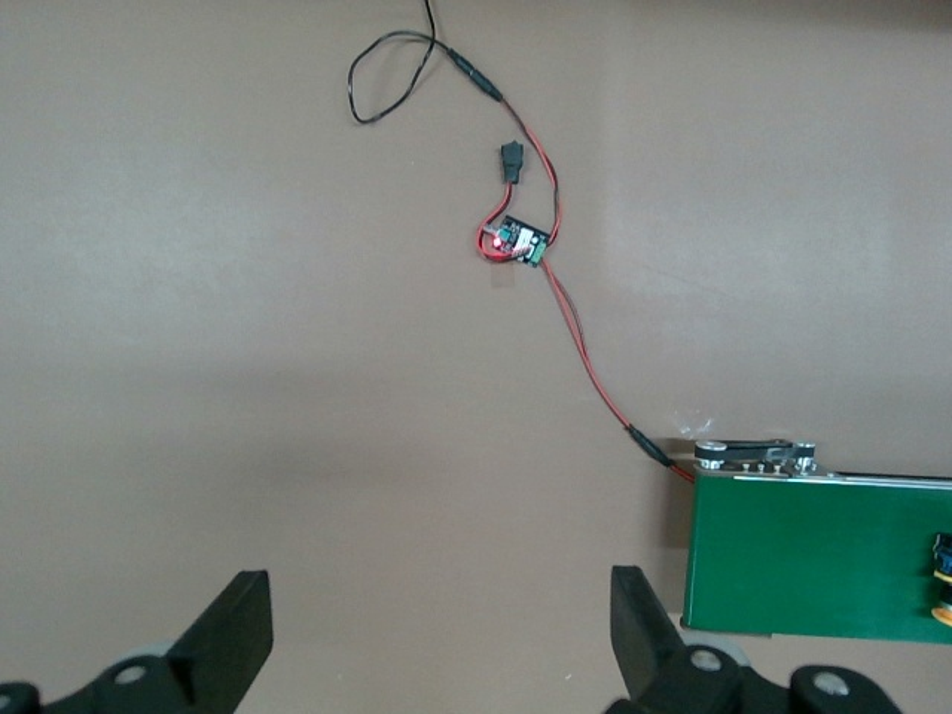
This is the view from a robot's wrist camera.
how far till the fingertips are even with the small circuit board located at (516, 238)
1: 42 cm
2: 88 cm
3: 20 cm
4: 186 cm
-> 1
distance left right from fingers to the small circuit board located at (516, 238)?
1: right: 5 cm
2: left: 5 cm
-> 1
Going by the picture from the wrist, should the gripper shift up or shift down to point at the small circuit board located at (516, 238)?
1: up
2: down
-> 1
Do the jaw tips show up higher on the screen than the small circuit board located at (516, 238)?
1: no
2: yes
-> 1
